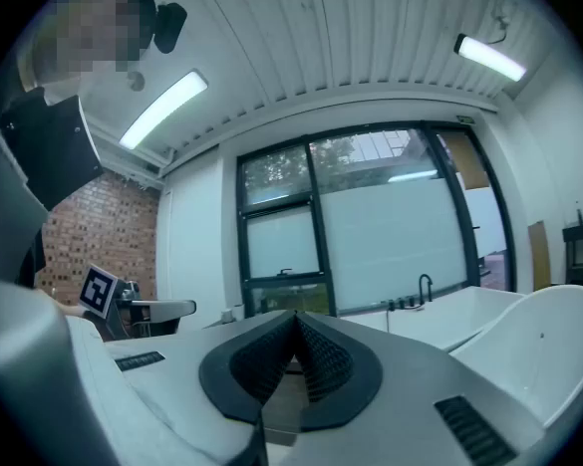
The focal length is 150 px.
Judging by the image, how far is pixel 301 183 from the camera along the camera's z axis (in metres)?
1.790

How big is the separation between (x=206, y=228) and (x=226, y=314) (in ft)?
3.158

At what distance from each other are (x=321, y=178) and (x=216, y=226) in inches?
53.44

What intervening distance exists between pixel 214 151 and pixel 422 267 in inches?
116.89

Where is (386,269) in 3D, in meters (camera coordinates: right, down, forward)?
(1.024, 0.398, 1.440)

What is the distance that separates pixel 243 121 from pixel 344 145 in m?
1.347

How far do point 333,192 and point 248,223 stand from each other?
1115mm

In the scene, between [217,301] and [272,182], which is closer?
[217,301]

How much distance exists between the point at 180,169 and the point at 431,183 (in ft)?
11.650

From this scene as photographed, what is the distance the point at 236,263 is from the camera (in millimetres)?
1705

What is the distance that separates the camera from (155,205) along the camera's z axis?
1919 millimetres

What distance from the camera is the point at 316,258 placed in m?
1.603

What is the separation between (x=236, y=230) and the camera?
181.7 centimetres

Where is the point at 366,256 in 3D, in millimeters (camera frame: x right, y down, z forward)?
(811, 257, 1517)

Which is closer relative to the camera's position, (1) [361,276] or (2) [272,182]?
(1) [361,276]

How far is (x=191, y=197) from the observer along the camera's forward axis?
1749 mm

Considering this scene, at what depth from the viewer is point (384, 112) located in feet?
4.794

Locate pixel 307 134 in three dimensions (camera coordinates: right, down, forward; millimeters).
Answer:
(217, -1367, 1859)

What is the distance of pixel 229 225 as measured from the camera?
5.532ft

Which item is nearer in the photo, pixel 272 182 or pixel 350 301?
pixel 350 301

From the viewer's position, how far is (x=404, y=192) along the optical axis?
4.942 feet
